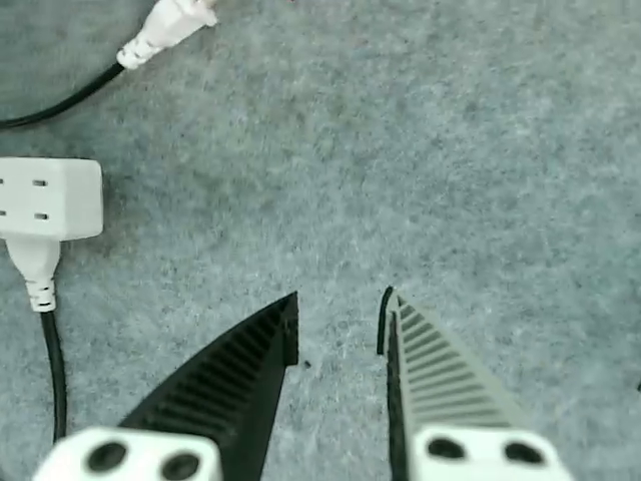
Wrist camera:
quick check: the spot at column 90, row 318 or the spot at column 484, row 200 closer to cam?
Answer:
the spot at column 484, row 200
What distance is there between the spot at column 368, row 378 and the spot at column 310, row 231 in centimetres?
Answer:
6.4 centimeters
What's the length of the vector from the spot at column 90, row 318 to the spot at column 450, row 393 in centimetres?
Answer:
15.8 centimeters
